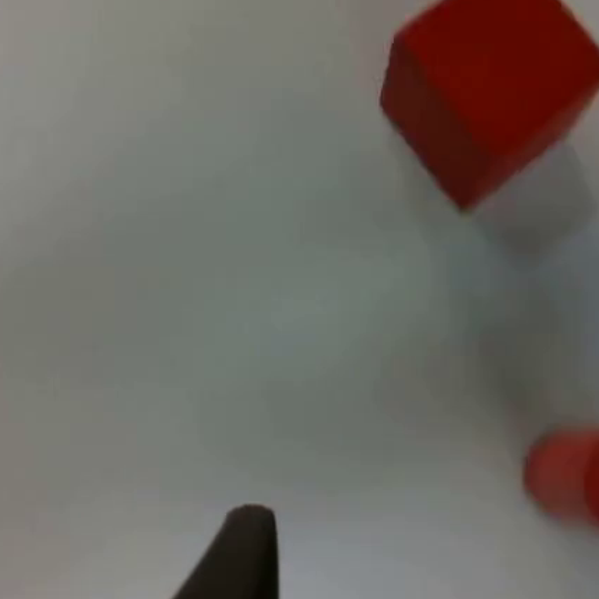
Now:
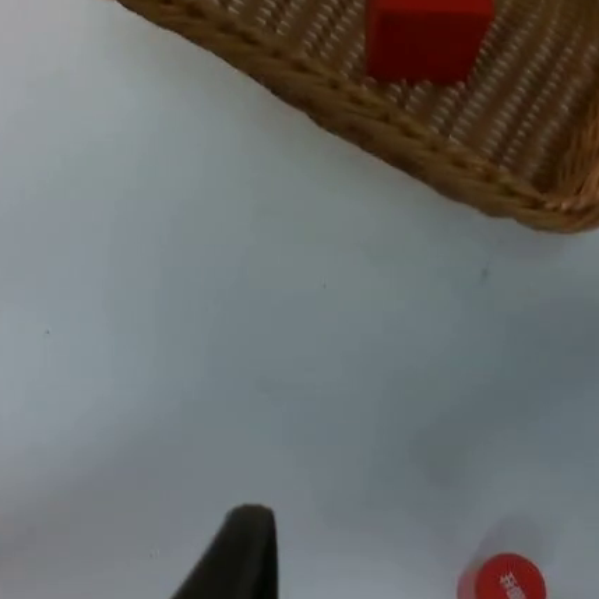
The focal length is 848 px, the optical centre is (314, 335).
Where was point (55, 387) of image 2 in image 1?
out of view
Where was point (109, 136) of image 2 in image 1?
out of view
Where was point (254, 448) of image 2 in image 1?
[253, 213]
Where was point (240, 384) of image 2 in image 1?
[244, 115]
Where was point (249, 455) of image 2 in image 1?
[243, 222]
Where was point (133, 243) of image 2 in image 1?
out of view
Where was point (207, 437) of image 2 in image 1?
[184, 186]
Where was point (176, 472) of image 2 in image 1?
[133, 230]
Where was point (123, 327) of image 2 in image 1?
out of view
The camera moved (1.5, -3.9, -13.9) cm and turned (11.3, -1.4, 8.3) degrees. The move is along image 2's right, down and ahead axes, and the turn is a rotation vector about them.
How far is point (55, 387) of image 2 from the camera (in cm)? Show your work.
Same point in image 1: out of view, so can't triangulate
Depth ≈ 44.4 cm
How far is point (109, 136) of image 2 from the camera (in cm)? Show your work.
Same point in image 1: out of view, so can't triangulate
Depth ≈ 49.5 cm
